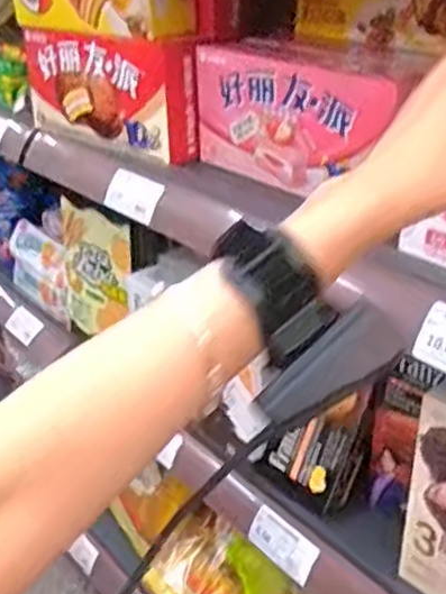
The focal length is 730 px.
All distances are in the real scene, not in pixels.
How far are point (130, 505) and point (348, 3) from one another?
0.689 metres

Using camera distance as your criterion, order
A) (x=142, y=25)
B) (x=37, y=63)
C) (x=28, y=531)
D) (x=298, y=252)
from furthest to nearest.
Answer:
(x=37, y=63) > (x=142, y=25) > (x=298, y=252) > (x=28, y=531)

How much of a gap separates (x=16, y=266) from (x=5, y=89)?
0.932ft

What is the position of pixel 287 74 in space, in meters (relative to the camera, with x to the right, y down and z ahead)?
(0.052, -0.180, 0.590)

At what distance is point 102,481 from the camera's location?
0.306 meters

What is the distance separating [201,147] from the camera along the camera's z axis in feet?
2.329

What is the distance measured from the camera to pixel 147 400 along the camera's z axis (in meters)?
0.308

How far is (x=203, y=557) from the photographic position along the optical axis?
902 mm

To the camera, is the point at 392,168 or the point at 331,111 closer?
the point at 392,168

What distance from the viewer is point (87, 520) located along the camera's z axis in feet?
1.005

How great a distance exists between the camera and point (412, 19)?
607 mm

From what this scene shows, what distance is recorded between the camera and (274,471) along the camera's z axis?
2.377 ft

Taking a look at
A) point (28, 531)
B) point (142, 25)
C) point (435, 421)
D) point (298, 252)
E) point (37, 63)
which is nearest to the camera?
point (28, 531)

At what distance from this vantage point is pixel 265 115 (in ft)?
2.056

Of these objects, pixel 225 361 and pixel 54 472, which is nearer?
pixel 54 472

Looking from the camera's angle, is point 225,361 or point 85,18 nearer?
point 225,361

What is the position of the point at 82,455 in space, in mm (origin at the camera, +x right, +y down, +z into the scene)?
(-57, 64, 297)

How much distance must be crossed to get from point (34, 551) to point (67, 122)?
1.962 ft

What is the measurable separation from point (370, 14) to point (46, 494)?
531 millimetres

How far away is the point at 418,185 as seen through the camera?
1.080 ft

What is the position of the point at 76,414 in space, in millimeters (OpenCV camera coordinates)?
(-59, 47, 295)

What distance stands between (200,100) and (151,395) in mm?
441

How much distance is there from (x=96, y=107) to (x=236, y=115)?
0.177m
